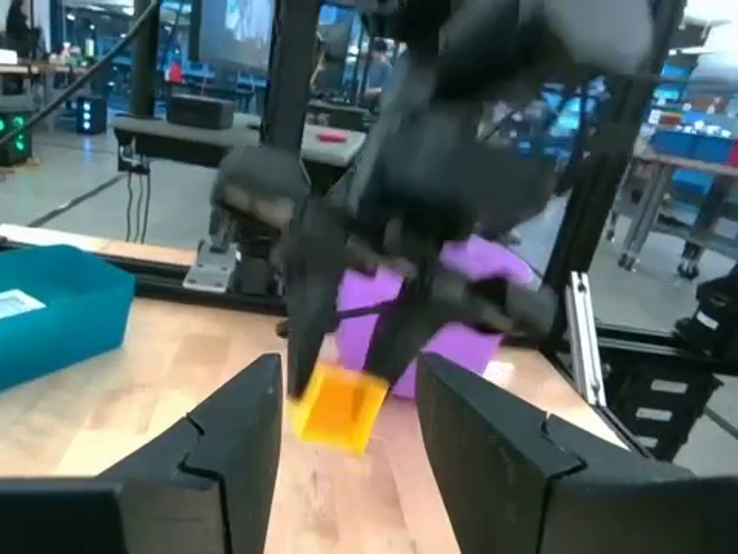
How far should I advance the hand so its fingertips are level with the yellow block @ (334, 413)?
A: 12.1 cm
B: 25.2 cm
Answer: A
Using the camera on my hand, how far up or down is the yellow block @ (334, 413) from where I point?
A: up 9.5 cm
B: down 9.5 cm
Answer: B
